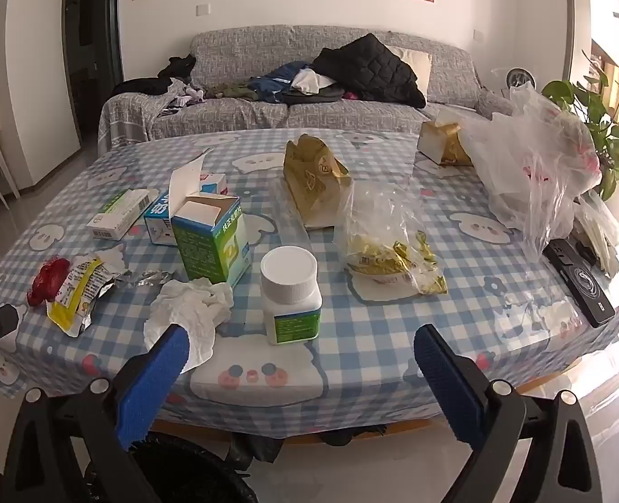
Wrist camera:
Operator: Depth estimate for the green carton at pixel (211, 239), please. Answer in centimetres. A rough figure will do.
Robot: 20
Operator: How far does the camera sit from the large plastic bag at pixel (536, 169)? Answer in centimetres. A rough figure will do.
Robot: 28
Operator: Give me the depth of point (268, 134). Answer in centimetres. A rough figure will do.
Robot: 60
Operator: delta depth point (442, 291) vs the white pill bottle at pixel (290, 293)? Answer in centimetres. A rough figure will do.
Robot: 6
